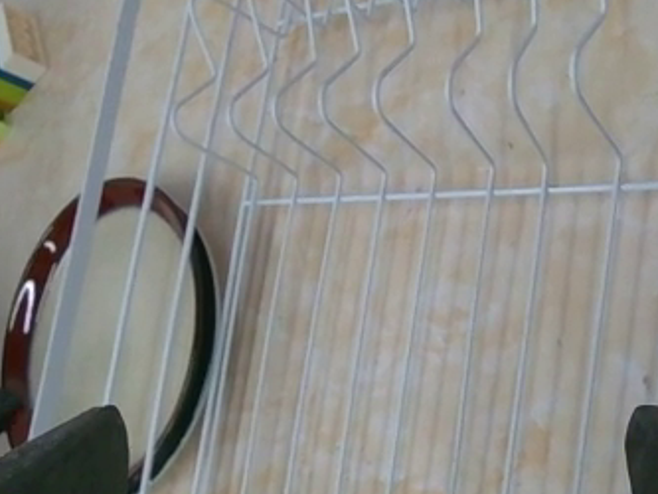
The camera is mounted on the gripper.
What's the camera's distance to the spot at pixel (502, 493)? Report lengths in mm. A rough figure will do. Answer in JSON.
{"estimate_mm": 368}
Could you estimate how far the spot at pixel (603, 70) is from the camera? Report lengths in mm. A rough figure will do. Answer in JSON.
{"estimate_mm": 393}
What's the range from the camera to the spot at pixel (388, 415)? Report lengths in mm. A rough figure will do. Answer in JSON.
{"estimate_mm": 421}
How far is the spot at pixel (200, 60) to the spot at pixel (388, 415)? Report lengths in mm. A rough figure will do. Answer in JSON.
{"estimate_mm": 297}
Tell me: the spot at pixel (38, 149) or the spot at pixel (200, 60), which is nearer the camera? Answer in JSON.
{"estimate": "spot at pixel (200, 60)"}
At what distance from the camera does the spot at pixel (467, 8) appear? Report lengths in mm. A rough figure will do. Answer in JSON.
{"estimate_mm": 456}
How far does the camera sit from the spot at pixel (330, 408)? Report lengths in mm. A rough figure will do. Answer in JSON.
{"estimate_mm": 446}
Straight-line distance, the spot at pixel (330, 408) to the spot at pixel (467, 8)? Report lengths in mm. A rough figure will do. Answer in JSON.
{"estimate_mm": 222}
